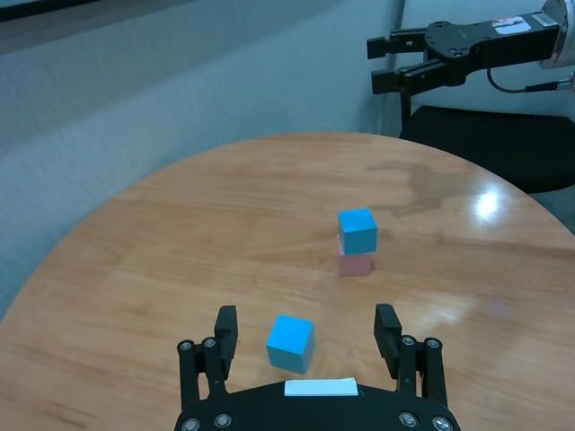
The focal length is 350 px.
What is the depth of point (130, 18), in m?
0.47
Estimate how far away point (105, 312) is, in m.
0.35
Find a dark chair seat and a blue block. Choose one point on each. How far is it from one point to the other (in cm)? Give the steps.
Dark chair seat: at (526, 148), depth ≈ 106.1 cm
Blue block: at (290, 345), depth ≈ 26.5 cm
Offset across the image ≈ 79.5 cm
Depth offset = 106.1 - 26.5 = 79.6 cm
Distance = sqrt(offset across the image^2 + depth offset^2) = sqrt(79.5^2 + 79.6^2) = 112.5 cm
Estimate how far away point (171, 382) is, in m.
0.28
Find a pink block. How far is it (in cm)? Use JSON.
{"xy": [358, 264], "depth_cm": 33.8}
